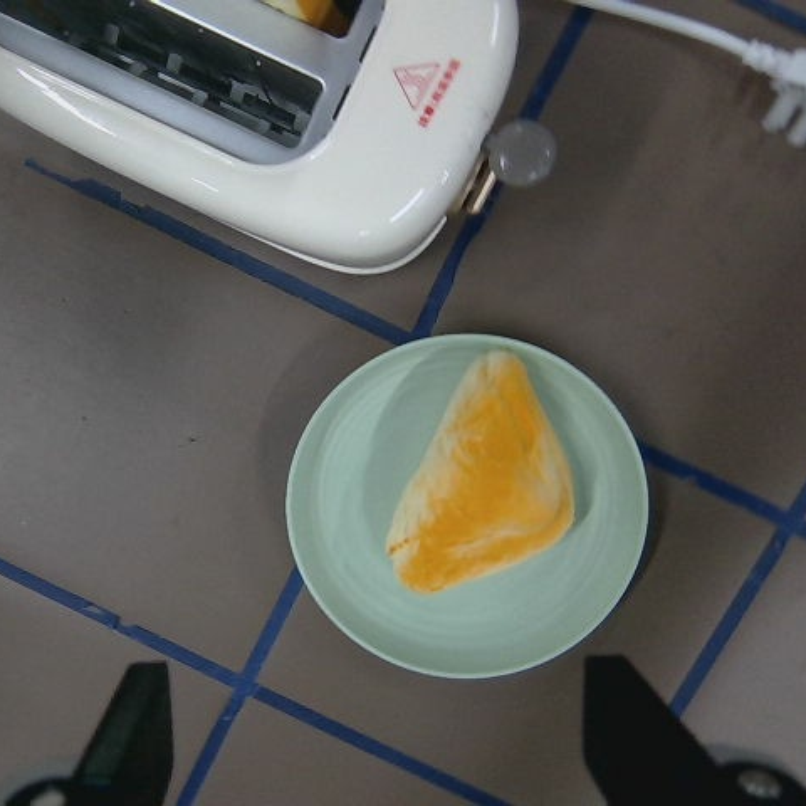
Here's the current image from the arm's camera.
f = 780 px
Question: Grasp planning: width of the pale green plate? Round it.
Answer: 20 centimeters

Question: how far away is the pale green plate from the camera in this shot
Round it.
Answer: 46 centimeters

